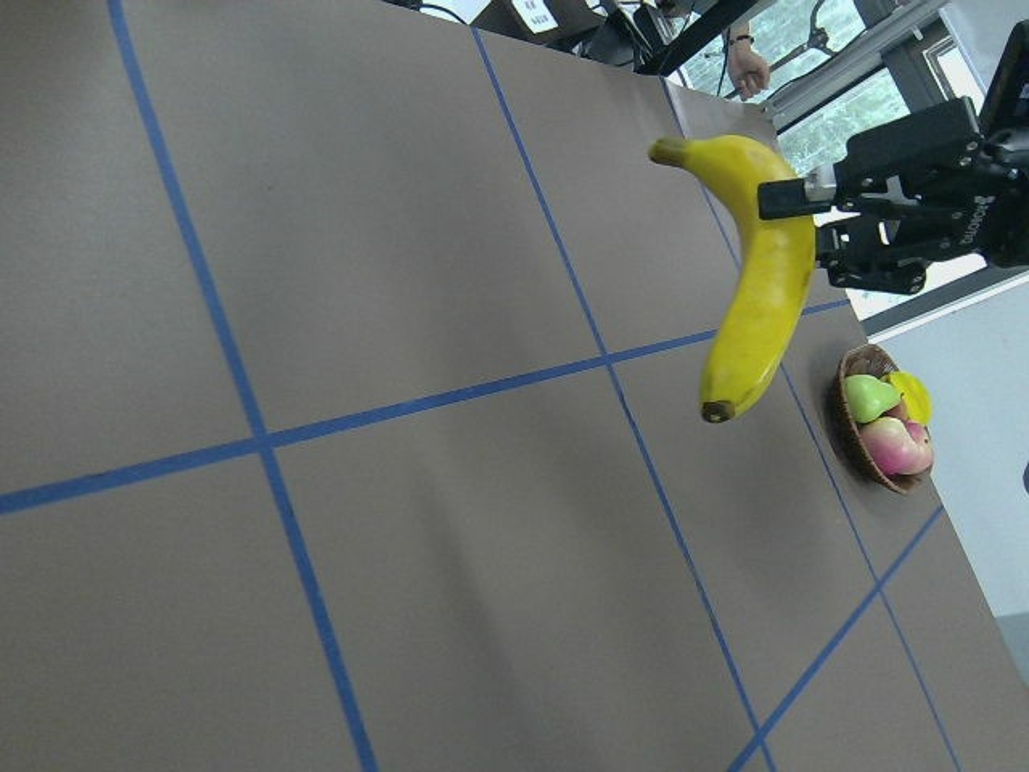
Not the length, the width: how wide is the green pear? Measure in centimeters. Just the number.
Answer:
7.7
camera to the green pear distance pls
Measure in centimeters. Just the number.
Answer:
105.4
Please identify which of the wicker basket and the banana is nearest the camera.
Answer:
banana
